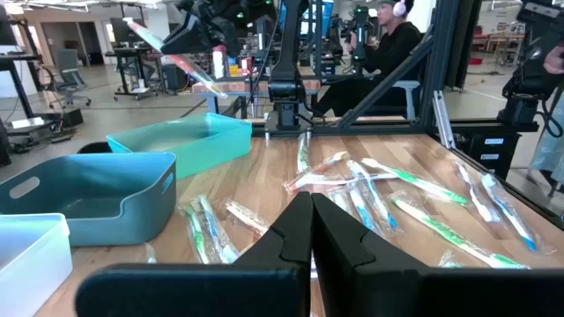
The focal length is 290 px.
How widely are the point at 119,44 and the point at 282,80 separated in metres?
5.070

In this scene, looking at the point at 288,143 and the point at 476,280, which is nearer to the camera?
the point at 476,280

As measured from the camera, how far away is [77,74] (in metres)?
4.460

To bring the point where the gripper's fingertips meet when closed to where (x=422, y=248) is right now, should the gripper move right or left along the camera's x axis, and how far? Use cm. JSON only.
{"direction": "right", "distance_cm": 16.0}

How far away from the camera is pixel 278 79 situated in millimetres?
711

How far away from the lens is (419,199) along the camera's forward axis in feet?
1.485

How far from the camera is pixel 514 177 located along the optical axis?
80.91 inches

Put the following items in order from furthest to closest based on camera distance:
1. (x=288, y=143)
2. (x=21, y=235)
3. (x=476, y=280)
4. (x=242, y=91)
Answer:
(x=242, y=91) → (x=288, y=143) → (x=21, y=235) → (x=476, y=280)

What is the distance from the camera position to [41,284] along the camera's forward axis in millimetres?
288

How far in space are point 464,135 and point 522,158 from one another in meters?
2.157

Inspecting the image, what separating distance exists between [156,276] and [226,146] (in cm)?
58.7

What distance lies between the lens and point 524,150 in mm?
2439

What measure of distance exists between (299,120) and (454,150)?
1.240 ft

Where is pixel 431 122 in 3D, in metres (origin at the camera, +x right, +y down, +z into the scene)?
(0.382, -0.099, 0.736)

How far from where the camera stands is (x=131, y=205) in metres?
0.337

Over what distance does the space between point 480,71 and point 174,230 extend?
4.673 meters

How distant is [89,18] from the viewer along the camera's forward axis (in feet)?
14.931

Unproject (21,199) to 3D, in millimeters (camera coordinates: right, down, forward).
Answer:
(-358, 53, 385)

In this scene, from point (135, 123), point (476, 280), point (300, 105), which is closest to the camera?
point (476, 280)

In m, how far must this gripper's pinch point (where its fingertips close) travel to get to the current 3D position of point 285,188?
0.391

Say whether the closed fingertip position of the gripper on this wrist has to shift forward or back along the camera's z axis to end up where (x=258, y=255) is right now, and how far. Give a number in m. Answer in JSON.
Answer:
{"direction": "back", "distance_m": 0.048}

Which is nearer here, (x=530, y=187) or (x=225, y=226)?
(x=225, y=226)

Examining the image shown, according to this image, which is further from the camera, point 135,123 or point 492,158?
point 135,123

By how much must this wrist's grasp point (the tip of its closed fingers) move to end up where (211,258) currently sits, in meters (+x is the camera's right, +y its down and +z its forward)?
(-0.095, 0.096, 0.225)

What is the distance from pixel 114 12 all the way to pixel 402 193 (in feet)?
18.786

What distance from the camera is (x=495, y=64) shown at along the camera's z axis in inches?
151.60

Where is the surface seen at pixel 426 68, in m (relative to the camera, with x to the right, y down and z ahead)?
(0.353, -0.230, 0.703)
